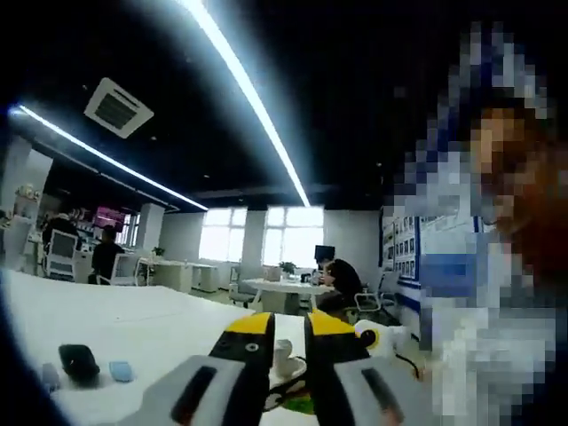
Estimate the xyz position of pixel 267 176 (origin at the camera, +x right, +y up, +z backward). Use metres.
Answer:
(-0.428, 1.005, -3.722)

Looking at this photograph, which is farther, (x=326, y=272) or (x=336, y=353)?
(x=326, y=272)

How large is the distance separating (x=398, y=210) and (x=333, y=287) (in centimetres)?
195.1

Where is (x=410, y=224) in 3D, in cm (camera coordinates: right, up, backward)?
(185.8, 0.7, -242.1)

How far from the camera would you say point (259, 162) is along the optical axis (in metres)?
3.211

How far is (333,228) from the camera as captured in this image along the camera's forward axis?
4.876m

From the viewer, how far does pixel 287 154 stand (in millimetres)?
2617

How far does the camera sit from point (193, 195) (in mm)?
4762

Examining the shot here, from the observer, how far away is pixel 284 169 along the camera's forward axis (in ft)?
11.426

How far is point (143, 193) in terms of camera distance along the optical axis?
4.261 metres

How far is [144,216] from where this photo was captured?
489.0 cm

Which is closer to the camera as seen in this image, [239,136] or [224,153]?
[239,136]

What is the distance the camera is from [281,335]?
0.591 metres

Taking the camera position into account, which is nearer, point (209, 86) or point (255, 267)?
point (209, 86)

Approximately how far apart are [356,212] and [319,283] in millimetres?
3016

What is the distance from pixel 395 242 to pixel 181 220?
6.372 metres

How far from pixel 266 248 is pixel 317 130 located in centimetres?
353.5

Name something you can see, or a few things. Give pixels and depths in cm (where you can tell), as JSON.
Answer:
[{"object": "seated person", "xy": [339, 280], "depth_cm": 229.4}, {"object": "white table", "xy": [133, 324]}]
